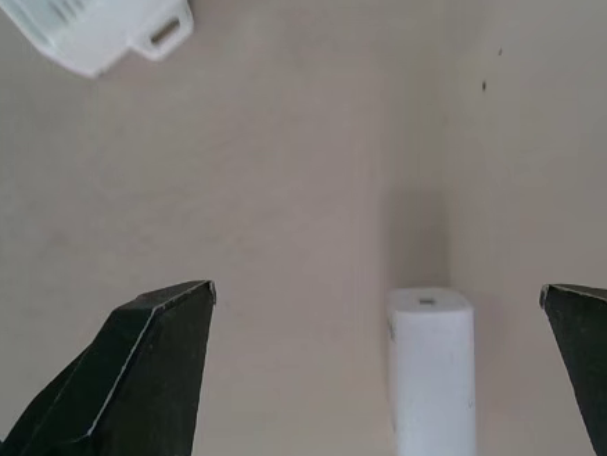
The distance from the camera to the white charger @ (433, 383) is 16.0 centimetres.
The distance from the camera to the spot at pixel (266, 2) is 18.1 centimetres.
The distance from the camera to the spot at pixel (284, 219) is 19.0 centimetres.
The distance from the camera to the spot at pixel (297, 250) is 19.1 centimetres.
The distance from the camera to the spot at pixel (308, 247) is 19.0 centimetres.
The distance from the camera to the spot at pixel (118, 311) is 7.7 centimetres.
